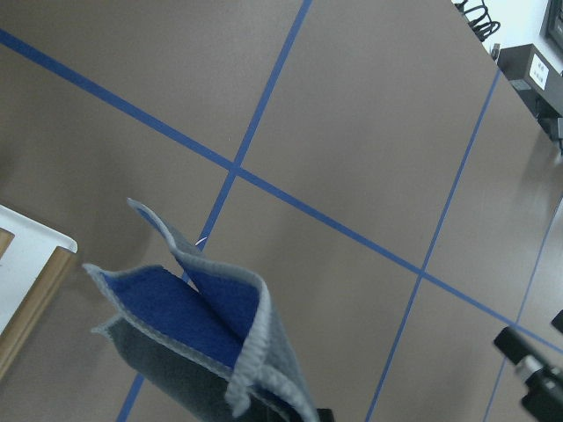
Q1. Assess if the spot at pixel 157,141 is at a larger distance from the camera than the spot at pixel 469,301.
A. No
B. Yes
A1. A.

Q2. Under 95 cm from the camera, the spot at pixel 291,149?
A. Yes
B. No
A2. A.

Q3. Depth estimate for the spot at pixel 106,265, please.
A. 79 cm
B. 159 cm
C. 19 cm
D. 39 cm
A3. D.

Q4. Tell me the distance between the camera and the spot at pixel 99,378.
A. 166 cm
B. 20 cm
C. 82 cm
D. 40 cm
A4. D.

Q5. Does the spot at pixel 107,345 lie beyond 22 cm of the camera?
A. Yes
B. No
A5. A.

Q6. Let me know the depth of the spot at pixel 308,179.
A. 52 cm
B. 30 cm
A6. A.

